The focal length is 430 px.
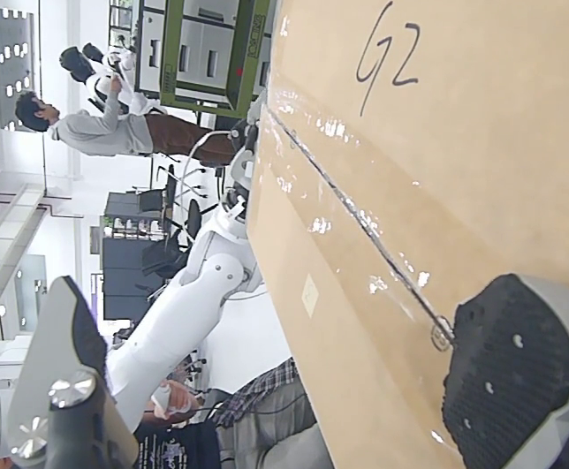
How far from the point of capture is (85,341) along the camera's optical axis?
0.336 ft

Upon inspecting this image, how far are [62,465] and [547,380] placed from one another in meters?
0.09

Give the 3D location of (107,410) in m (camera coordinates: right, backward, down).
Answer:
(-0.037, -0.087, 0.037)

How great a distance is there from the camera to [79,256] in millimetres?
6239

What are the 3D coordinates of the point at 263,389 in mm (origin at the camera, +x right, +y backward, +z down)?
(-56, -1016, 385)

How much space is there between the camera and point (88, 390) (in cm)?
8.5

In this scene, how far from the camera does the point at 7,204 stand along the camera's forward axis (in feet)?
20.59

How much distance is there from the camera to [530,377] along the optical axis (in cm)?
7.7

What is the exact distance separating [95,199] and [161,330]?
631.1 cm

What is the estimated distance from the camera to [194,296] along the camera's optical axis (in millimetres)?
549

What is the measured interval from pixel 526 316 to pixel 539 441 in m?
0.03

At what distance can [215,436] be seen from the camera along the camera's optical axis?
39.74 inches

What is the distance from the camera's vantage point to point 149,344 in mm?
563

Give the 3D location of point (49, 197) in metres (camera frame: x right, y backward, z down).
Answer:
(-3.418, -6.186, -0.517)

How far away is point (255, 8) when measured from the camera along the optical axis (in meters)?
1.63
